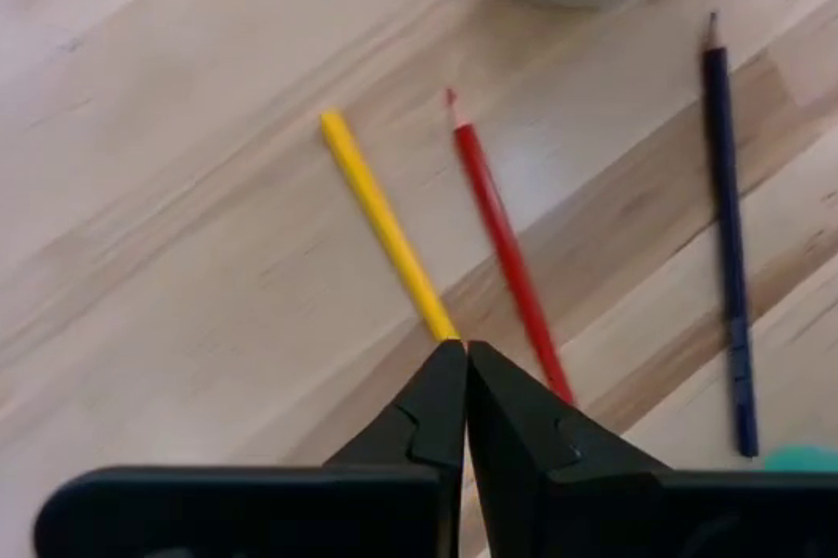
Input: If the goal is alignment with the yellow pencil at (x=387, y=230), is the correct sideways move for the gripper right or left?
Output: Left.
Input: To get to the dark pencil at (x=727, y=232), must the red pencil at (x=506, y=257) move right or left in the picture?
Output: Right.
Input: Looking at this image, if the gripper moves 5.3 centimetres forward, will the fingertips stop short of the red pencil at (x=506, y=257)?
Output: Yes.
